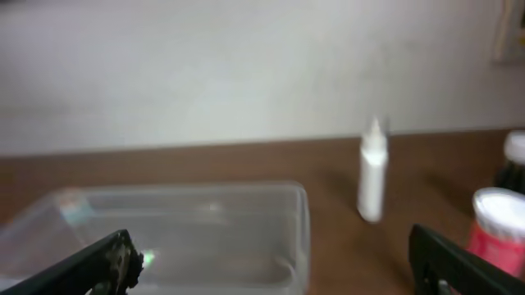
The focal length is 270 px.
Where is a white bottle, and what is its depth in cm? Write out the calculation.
Location: (372, 171)
Endpoints: (360, 169), (386, 170)
Span in pixels = √((386 − 360)² + (170 − 169)²) = 26 px
Real span ≈ 3.0 cm
Depth = focal length × real span / span in pixels = 270 × 3.0 / 26 = 31.2 cm
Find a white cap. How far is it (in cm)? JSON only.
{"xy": [496, 221], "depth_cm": 15.7}
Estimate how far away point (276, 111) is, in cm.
61.4
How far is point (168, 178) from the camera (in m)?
0.53
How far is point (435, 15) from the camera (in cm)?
48.5
